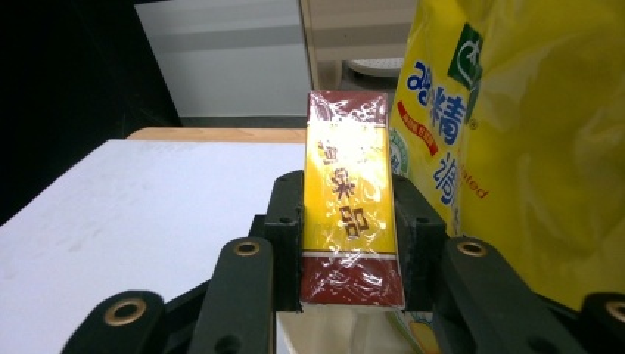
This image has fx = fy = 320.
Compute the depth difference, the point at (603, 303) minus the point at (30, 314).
-20.3 cm
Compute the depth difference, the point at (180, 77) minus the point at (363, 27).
26.9 cm
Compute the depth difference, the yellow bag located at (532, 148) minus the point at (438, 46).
-3.7 cm
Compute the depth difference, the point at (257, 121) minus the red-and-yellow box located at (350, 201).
149.2 cm
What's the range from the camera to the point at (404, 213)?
8.2 cm
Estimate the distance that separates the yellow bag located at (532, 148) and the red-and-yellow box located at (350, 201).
5.1 cm
